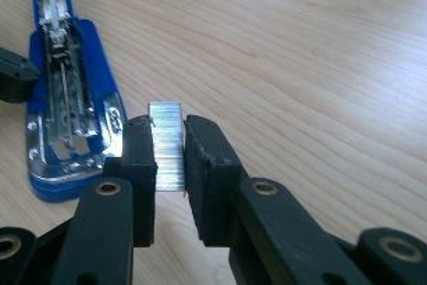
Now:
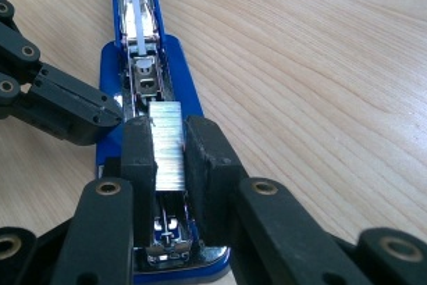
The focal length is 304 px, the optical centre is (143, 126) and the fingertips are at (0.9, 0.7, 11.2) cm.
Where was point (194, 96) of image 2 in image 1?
[103, 60]
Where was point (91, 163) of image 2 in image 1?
[22, 119]
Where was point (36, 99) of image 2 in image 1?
out of view
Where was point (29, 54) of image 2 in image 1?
out of view
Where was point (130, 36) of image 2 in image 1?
[46, 19]
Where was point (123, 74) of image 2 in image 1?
[45, 50]
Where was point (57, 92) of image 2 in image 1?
out of view
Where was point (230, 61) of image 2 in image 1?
[137, 35]
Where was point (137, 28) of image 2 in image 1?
[52, 12]
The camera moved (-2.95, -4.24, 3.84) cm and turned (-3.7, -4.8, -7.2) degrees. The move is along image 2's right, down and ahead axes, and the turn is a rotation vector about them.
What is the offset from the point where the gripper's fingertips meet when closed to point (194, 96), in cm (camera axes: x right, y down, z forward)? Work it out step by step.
Match in image 1: (103, 60)
Lens distortion: small
Without the rotation = (103, 60) rotated by (3.7, 4.8, 7.2) degrees = (138, 37)
Shift in y = 37 - 96 = -59 px
Pixels from centre = 37 - 126 = -89 px
Depth = (focal length * move down - pixels from centre * move ahead) / shift = (304 * (-4.24) - (-89) * 3.84) / (-59) = (-1288.96 - (-341.76)) / (-59) = -947.2 / (-59) = 16.1 cm
Right of the camera = (x - centre x) * depth / focal length = (194 - 143) * 16.1 / 304 = 2.7 cm
Down from the camera = (y - centre y) * depth / focal length = (96 - 126) * 16.1 / 304 = -1.6 cm
From the fingertips = (right, down, depth) - fingertips = (2.7, -1.6, 16.1) - (0.9, 0.7, 11.2) = (1.8, -2.3, 4.9) cm
Between the fingers? no
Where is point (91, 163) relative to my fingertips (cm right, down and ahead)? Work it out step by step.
Match in image 1: (22, 119)
Lens distortion: small
Without the rotation = (22, 119) rotated by (3.7, 4.8, 7.2) degrees = (53, 87)
Shift in y = 87 - 163 = -76 px
Pixels from centre = 87 - 126 = -39 px
Depth = (focal length * move down - pixels from centre * move ahead) / shift = (304 * (-4.24) - (-39) * 3.84) / (-76) = (-1288.96 - (-149.76)) / (-76) = -1139.2 / (-76) = 15.0 cm
Right of the camera = (x - centre x) * depth / focal length = (91 - 143) * 15.0 / 304 = -2.6 cm
Down from the camera = (y - centre y) * depth / focal length = (163 - 126) * 15.0 / 304 = 1.8 cm
From the fingertips = (right, down, depth) - fingertips = (-2.6, 1.8, 15.0) - (0.9, 0.7, 11.2) = (-3.5, 1.1, 3.8) cm
Between the fingers? no
